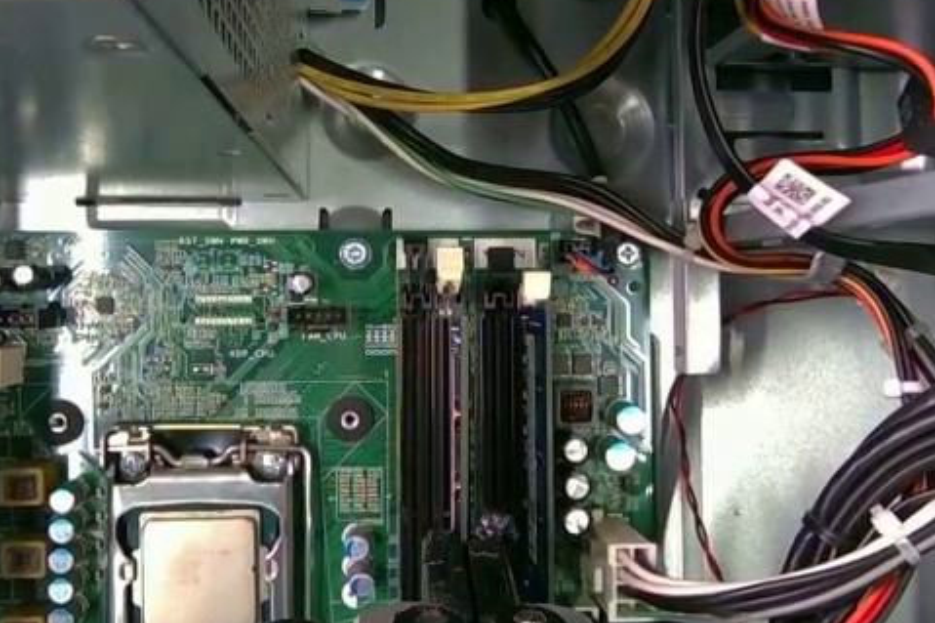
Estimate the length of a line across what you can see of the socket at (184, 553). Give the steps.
Real span ~ 5.2 cm
Opposite edges: (108, 553), (315, 553)
Span in pixels = 315 - 108 = 207 px
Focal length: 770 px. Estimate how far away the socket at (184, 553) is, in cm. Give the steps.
Distance from the camera = focal length * real span / span in pixels = 770 * 5.2 / 207 = 19.3 cm
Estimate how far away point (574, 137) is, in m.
0.22
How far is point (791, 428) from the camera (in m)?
0.22
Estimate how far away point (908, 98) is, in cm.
14.7
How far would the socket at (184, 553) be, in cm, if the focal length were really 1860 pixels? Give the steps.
Distance from the camera = focal length * real span / span in pixels = 1860 * 5.2 / 207 = 46.7 cm
